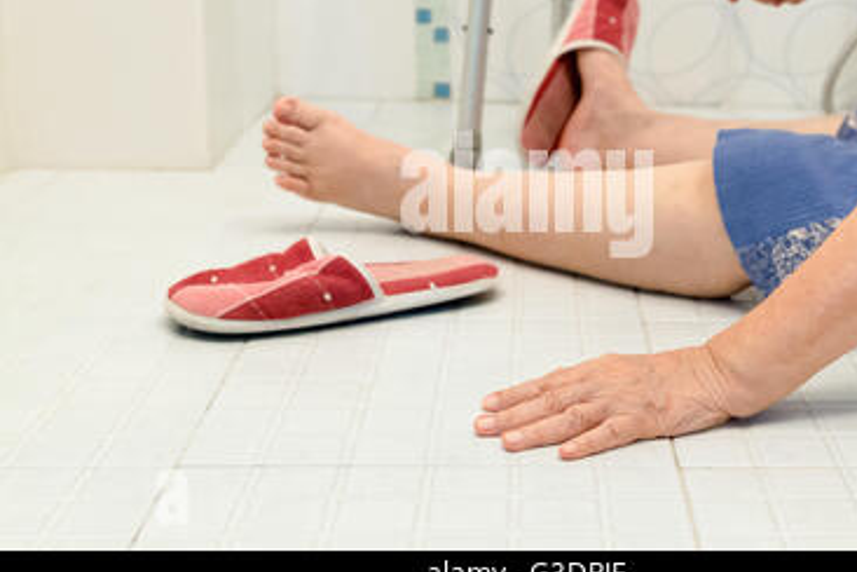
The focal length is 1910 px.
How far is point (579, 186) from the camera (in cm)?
166.7
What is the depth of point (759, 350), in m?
1.358
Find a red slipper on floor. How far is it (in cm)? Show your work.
Location: (328, 294)
Opposite edges: (169, 315), (497, 273)
Size in pixels = √((497 − 169)² + (315 − 273)²) = 331 px
Physical size ≈ 26.8 cm
Depth = focal length × physical size / size in pixels = 1910 × 26.8 / 331 = 154.6 cm
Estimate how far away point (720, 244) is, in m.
1.585
